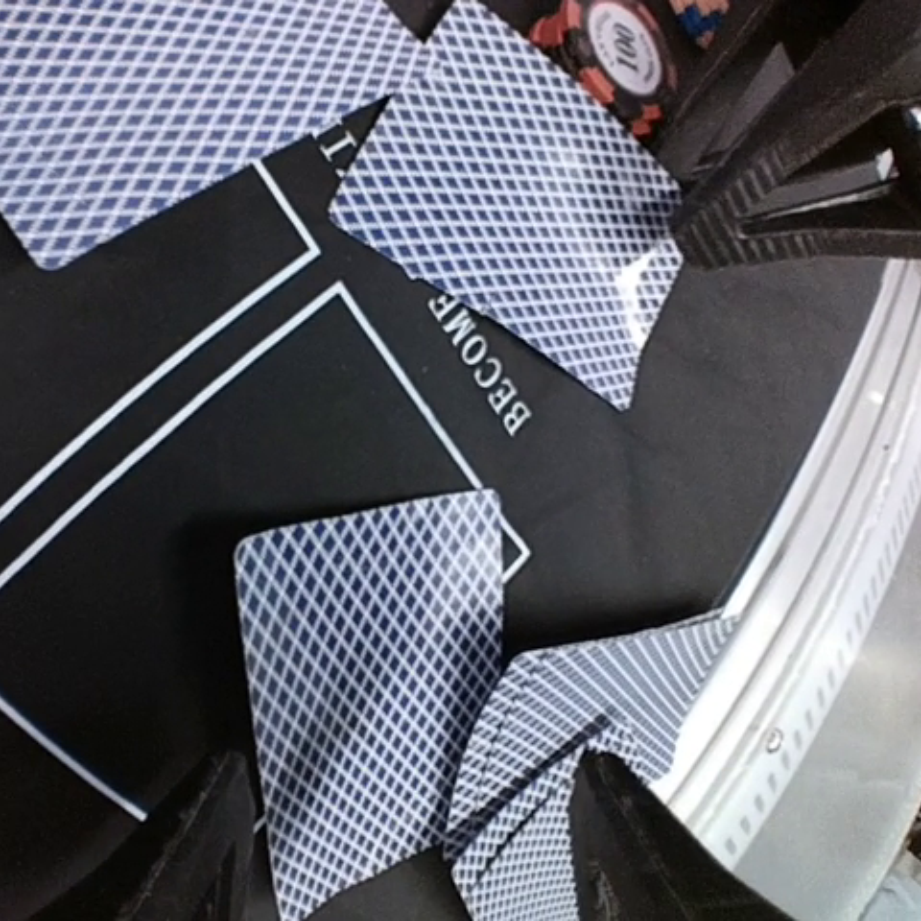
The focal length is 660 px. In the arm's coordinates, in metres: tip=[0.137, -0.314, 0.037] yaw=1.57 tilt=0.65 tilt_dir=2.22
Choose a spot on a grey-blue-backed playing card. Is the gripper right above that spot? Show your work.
Grey-blue-backed playing card: at (369, 609)
Going straight down, the gripper lands at: (342, 722)
Error right in the picture: about 0.006 m
Error up in the picture: about 0.021 m
Picture right, in the arm's axes = (cos(yaw), sin(yaw)) = (cos(1.57), sin(1.57)) = (0.001, 1.000)
Picture up, in the arm's axes = (-sin(yaw), cos(yaw)) = (-1.000, 0.001)
Move = error right * picture right + error up * picture up = 0.006 * (0.001, 1.000) + 0.021 * (-1.000, 0.001) = (-0.021, 0.006) m
Goal = tip + move = (0.137, -0.314) + (-0.021, 0.006) = (0.116, -0.308) m
Length of the move = sqrt((-0.021)^2 + 0.006^2) = 0.022 m
Lined up (within 0.02 m)? 0.022 >= 0.02, so no
